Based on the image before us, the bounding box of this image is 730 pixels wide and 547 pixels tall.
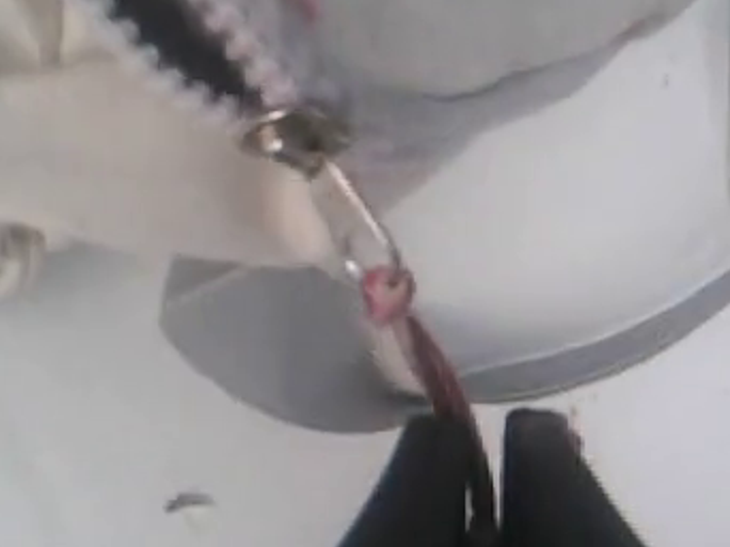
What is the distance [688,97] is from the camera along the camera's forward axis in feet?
1.05

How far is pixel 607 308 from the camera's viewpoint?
315mm

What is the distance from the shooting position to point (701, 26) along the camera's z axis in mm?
316

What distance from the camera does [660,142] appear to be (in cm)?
31.8

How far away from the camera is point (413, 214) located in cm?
29.0

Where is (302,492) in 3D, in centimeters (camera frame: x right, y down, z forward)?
(-1.7, 5.9, 29.2)

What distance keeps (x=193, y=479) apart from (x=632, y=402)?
0.14 m

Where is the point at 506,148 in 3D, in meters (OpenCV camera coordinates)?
(0.041, -0.036, 0.298)

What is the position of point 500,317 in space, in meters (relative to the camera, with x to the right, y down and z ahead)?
(0.039, 0.013, 0.301)

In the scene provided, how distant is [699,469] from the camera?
358 millimetres

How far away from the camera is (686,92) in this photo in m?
0.32

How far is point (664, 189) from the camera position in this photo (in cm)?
32.0

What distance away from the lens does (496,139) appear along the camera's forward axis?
0.30 meters
